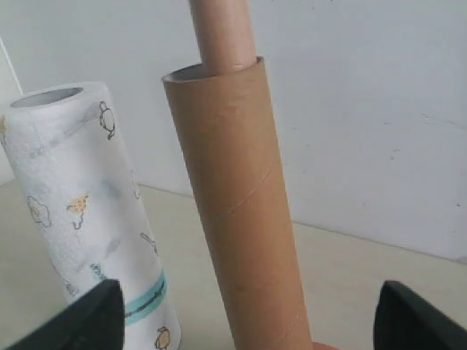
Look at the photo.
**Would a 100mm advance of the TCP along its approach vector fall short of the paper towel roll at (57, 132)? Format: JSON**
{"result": true}

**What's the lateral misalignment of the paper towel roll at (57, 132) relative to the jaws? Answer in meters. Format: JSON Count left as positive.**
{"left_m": 0.128}

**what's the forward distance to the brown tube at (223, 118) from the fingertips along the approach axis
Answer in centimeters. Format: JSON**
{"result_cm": 9.4}

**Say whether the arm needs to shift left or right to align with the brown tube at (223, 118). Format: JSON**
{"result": "left"}

